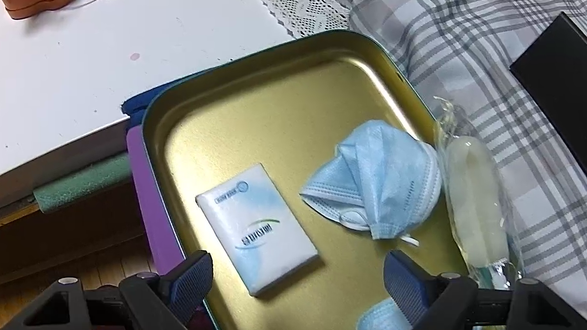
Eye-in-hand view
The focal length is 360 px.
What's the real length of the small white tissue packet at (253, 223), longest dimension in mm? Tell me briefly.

End to end, the small white tissue packet at (253, 223) spans about 69 millimetres.

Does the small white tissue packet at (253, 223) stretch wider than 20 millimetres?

Yes

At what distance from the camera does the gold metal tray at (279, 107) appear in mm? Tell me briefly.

Measured from the camera, the gold metal tray at (279, 107) is 282 millimetres away.

